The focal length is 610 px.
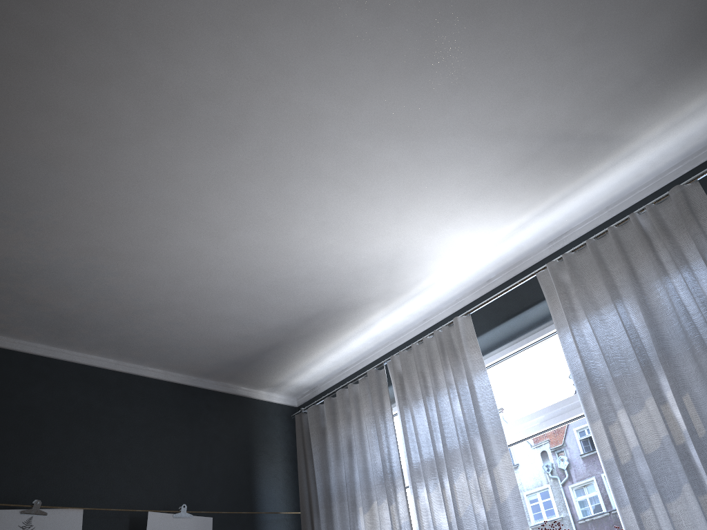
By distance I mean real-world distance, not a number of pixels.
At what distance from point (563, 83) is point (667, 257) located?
0.89m

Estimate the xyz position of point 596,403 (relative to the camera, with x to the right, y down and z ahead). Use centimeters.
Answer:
(105, 55, 263)

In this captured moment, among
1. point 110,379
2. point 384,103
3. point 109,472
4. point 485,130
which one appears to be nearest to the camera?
point 384,103

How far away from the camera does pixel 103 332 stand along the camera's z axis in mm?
3504

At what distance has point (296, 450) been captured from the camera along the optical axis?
441 cm

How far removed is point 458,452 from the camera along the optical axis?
317 centimetres

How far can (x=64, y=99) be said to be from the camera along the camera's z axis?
7.13ft

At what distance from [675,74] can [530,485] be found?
209 centimetres

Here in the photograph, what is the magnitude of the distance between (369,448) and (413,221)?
58.2 inches

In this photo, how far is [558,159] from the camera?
2757 mm

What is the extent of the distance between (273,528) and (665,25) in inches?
138

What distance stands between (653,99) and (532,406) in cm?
168

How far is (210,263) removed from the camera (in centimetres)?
308

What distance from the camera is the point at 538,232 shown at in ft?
10.5

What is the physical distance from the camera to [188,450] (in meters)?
3.85

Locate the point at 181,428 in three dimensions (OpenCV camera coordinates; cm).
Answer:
(-109, 98, 389)

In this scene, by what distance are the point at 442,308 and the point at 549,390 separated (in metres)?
0.80

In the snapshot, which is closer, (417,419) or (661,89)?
(661,89)

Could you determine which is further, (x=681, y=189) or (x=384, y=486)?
(x=384, y=486)

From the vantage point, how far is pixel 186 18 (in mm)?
1974

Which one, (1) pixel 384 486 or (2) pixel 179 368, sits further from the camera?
(2) pixel 179 368

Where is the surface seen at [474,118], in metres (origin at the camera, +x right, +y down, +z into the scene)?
(0.49, -0.64, 2.49)

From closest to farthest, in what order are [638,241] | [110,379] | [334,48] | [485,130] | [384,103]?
[334,48] → [384,103] → [485,130] → [638,241] → [110,379]
